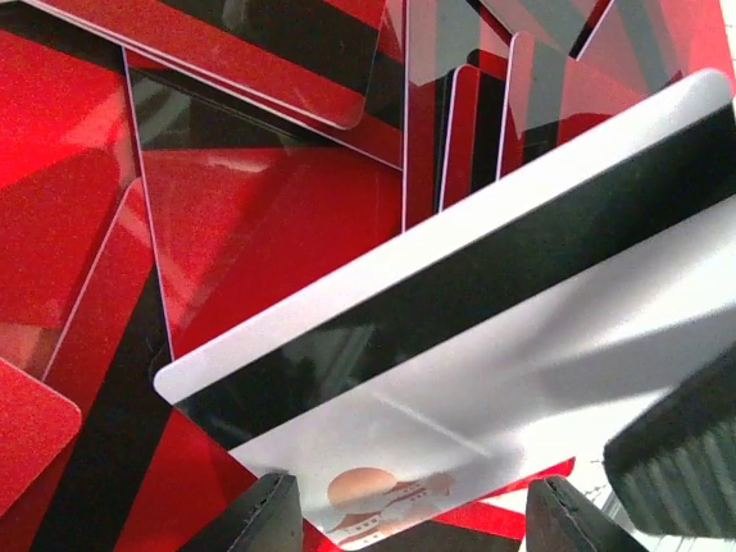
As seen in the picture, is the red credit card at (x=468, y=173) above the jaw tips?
Yes.
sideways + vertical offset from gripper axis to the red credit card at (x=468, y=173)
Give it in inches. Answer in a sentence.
Move the gripper 0.4 inches to the right and 2.0 inches up.
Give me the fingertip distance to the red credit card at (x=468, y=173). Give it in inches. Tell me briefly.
About 2.4 inches straight-line.
